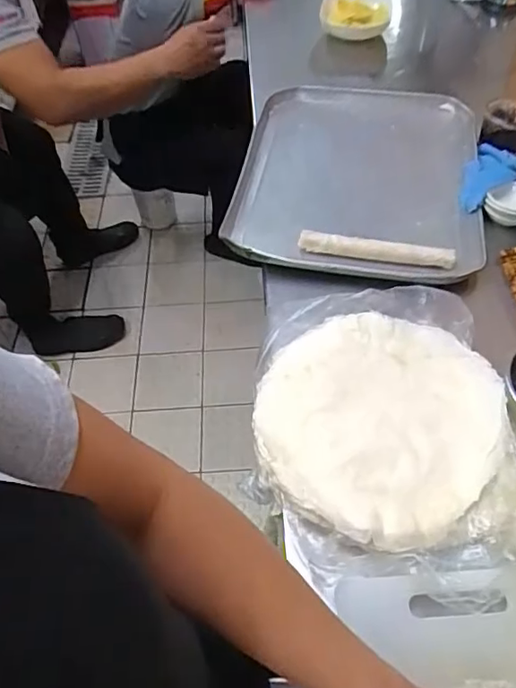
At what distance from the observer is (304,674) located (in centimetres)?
34.5

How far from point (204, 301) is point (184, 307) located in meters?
0.068

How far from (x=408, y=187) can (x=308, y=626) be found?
0.669 metres

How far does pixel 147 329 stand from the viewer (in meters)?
1.748

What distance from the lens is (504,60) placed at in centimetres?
120.3

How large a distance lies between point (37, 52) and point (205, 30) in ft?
1.075

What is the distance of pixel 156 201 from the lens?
77.87 inches

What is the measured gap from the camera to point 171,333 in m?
1.732

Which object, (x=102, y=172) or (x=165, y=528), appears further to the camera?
(x=102, y=172)

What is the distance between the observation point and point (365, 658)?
35.6 centimetres

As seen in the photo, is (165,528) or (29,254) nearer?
(165,528)

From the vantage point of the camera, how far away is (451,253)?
706 millimetres

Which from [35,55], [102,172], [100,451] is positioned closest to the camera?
[100,451]

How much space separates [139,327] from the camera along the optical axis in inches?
68.88

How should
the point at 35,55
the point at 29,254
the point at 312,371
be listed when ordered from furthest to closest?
the point at 29,254
the point at 35,55
the point at 312,371

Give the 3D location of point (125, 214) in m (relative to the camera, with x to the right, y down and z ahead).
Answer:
(-0.547, -0.535, 2.253)

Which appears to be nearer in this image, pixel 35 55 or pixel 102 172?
pixel 35 55

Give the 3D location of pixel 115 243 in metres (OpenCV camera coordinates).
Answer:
(-0.523, -0.369, 1.994)

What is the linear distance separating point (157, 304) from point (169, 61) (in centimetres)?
87.2

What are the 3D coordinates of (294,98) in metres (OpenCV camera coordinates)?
(0.064, -0.437, 0.967)

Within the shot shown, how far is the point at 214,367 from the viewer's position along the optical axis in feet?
5.430

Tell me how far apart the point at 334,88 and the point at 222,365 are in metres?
0.892

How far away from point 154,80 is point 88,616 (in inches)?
44.71
